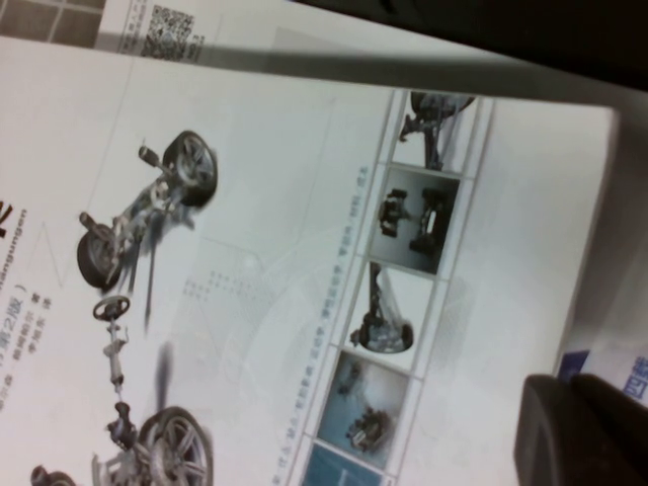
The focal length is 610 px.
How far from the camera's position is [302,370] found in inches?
7.08

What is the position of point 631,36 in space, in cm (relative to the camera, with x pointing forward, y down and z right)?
(14.1, -5.0, 7.1)

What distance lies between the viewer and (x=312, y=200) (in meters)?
0.18

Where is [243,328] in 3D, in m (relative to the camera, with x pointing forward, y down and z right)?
(0.190, 0.022, -0.024)

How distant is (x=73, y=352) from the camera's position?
0.715 ft

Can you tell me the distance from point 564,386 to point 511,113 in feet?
0.27

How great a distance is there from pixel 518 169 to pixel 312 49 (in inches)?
3.47

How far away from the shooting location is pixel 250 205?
7.62 inches

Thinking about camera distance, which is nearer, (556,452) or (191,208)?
(556,452)

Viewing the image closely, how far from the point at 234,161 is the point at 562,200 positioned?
10.0 cm

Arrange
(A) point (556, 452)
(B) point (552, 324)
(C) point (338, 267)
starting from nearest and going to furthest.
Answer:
(A) point (556, 452)
(B) point (552, 324)
(C) point (338, 267)

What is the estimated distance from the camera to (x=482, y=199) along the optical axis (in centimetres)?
16.3

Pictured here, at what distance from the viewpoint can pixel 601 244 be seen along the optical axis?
16.1 cm

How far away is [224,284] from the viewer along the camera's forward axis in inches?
7.64

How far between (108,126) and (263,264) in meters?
0.08

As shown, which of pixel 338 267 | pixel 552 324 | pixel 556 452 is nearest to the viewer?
pixel 556 452

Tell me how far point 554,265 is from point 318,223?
6.7cm

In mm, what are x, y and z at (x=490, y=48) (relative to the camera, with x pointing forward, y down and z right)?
(177, -60, 48)

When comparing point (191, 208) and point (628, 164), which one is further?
point (191, 208)

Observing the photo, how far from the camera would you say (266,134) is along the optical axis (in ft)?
0.64

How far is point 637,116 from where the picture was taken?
16.1cm

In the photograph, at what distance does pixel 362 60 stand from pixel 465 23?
0.131 ft

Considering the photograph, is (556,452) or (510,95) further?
(510,95)
